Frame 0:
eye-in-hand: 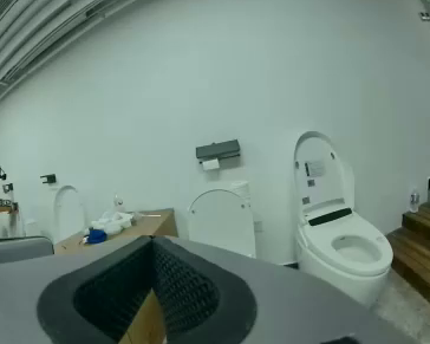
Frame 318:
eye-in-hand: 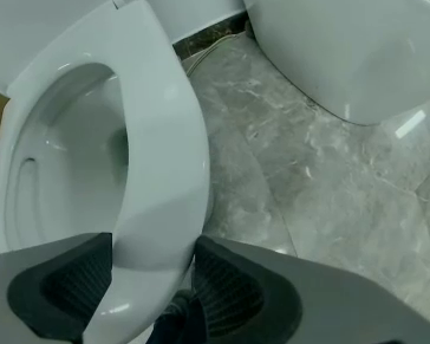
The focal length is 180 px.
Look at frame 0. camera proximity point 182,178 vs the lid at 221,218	lid at 221,218
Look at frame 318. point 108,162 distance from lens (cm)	34.6
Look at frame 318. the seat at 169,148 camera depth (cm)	11.4
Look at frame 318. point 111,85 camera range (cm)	27.3
